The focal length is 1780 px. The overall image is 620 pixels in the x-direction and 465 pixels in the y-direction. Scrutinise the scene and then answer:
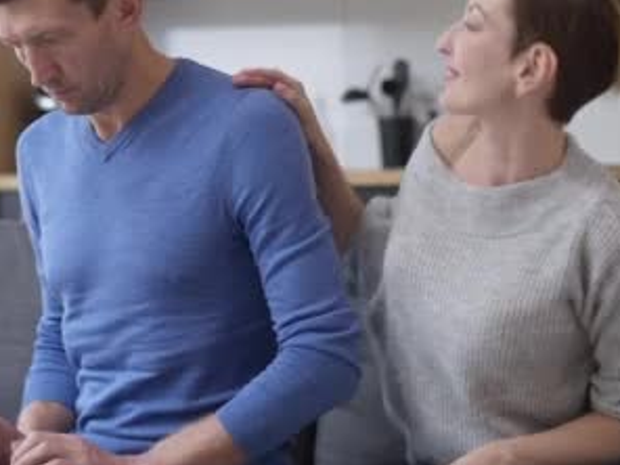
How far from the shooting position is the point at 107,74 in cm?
215

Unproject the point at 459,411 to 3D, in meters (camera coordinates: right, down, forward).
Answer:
(0.18, 0.21, 2.10)

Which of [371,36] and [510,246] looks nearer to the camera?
[510,246]

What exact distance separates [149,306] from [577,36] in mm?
604

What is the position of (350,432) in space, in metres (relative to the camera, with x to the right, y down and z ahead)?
(0.06, 0.29, 2.55)

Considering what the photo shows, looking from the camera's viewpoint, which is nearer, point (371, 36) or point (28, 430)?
point (28, 430)

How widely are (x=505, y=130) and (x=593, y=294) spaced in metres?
0.24

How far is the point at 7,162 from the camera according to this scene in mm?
5197

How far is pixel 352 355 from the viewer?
2093mm

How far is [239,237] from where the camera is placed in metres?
2.15

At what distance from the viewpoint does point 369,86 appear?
5471 millimetres

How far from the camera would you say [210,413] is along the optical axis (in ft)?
7.01

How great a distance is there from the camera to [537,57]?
2.10 metres

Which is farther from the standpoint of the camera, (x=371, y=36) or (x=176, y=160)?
(x=371, y=36)

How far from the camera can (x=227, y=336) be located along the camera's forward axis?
2141mm

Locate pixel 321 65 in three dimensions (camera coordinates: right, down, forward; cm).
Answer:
(4, -52, 554)

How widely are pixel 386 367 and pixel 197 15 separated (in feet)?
11.6

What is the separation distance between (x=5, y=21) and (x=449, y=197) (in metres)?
0.58

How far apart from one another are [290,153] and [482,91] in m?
0.24

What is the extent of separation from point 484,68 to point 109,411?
2.05ft

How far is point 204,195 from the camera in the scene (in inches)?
83.8
